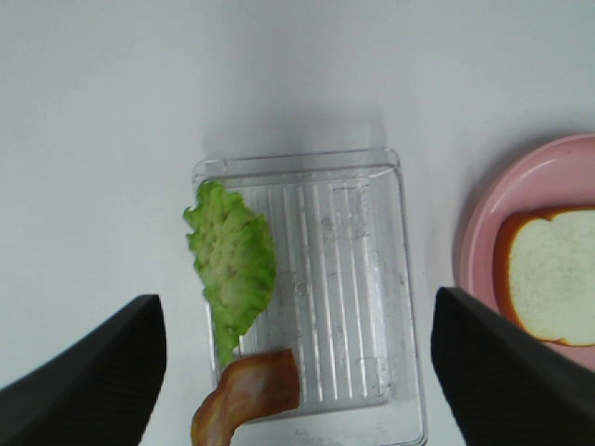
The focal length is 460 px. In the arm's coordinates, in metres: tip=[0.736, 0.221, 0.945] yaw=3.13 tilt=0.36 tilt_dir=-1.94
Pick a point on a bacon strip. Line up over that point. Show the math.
Bacon strip: at (258, 386)
Going straight down, the gripper lands at: (251, 239)
Error right in the picture ≈ 0.007 m
Error up in the picture ≈ -0.105 m
Picture right, in the arm's axes = (cos(yaw), sin(yaw)) = (cos(3.13), sin(3.13)) = (-1.000, 0.012)
Picture up, in the arm's axes = (-sin(yaw), cos(yaw)) = (-0.012, -1.000)
Move = error right * picture right + error up * picture up = 0.007 * (-1.000, 0.012) + (-0.105) * (-0.012, -1.000) = (-0.006, 0.105) m
Target = tip + move = (0.736, 0.221) + (-0.006, 0.105) = (0.730, 0.326) m
Distance to move = sqrt((-0.006)^2 + 0.105^2) = 0.105 m
Already lined up (within 0.02 m)? 0.105 >= 0.02, so no
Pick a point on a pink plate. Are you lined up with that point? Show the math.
Pink plate: at (554, 176)
Going straight down, the gripper lands at: (251, 239)
Error right in the picture ≈ 0.230 m
Error up in the picture ≈ 0.050 m
Picture right, in the arm's axes = (cos(yaw), sin(yaw)) = (cos(3.13), sin(3.13)) = (-1.000, 0.012)
Picture up, in the arm's axes = (-sin(yaw), cos(yaw)) = (-0.012, -1.000)
Move = error right * picture right + error up * picture up = 0.230 * (-1.000, 0.012) + 0.050 * (-0.012, -1.000) = (-0.231, -0.047) m
Target = tip + move = (0.736, 0.221) + (-0.231, -0.047) = (0.505, 0.174) m
Distance to move = sqrt((-0.231)^2 + (-0.047)^2) = 0.236 m
Lined up (within 0.02 m)? 0.236 >= 0.02, so no
